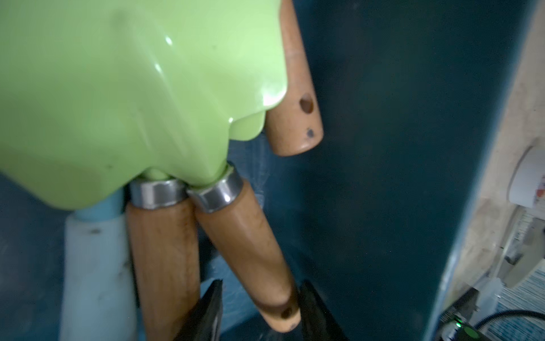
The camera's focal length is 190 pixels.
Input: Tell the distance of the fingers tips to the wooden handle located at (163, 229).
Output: 2.2 inches.
